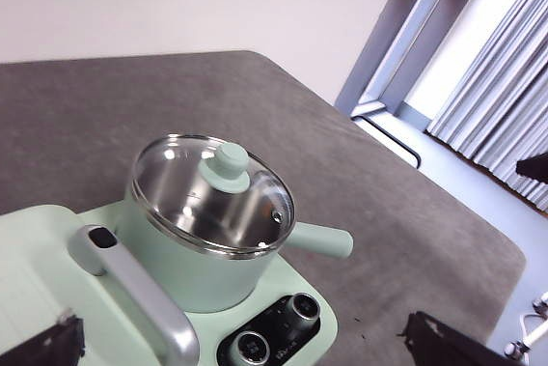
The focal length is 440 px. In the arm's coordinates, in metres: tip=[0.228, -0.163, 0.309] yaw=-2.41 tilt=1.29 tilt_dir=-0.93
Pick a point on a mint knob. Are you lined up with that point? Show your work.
Mint knob: pixel (227, 164)
Where the gripper would land if lowered straight down: below the picture
Gap right in the picture ≈ 0.011 m
Gap up in the picture ≈ 0.252 m
Picture right, in the arm's axes = (cos(yaw), sin(yaw)) = (cos(-2.41), sin(-2.41)) = (-0.744, -0.668)
Picture up, in the arm's axes = (-sin(yaw), cos(yaw)) = (0.668, -0.744)
Move = gap right × picture right + gap up × picture up = 0.011 × (-0.744, -0.668) + 0.252 × (0.668, -0.744) = (0.160, -0.195) m
Goal = tip + move = (0.228, -0.163) + (0.160, -0.195) = (0.388, -0.358) m
Distance to move = √(0.160² + (-0.195)²) = 0.252 m
Lined up (within 0.02 m)? 0.252 ≥ 0.02, so no
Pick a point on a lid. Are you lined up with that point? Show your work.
Lid: pixel (212, 195)
Where the gripper would land if lowered straight down: below the picture
Gap right in the picture ≈ 0.005 m
Gap up in the picture ≈ 0.233 m
Picture right, in the arm's axes = (cos(yaw), sin(yaw)) = (cos(-2.41), sin(-2.41)) = (-0.744, -0.668)
Picture up, in the arm's axes = (-sin(yaw), cos(yaw)) = (0.668, -0.744)
Move = gap right × picture right + gap up × picture up = 0.005 × (-0.744, -0.668) + 0.233 × (0.668, -0.744) = (0.152, -0.177) m
Goal = tip + move = (0.228, -0.163) + (0.152, -0.177) = (0.380, -0.340) m
Distance to move = √(0.152² + (-0.177)²) = 0.233 m
Lined up (within 0.02 m)? 0.233 ≥ 0.02, so no
